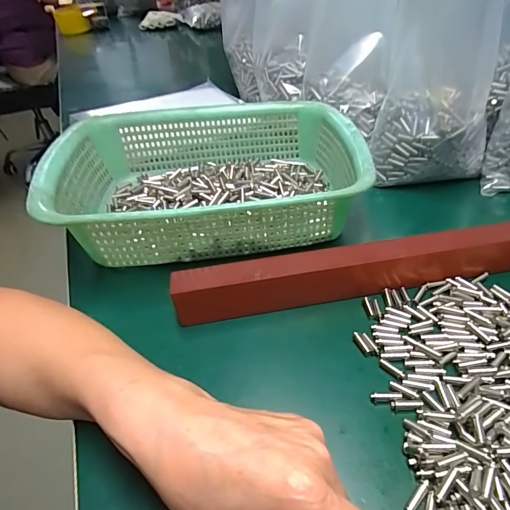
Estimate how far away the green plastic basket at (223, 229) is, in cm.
40.0
